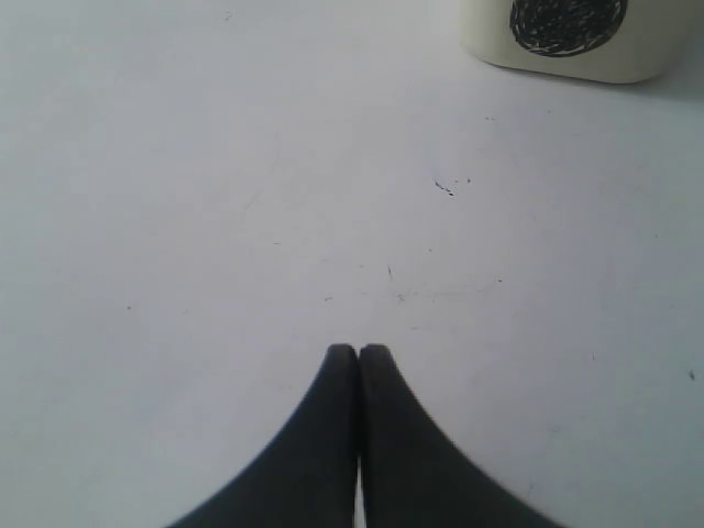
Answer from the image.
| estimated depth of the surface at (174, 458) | 207 millimetres. |
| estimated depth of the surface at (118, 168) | 321 millimetres. |
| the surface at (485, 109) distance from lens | 367 millimetres. |
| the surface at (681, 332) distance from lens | 249 millimetres. |
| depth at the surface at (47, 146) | 334 millimetres. |
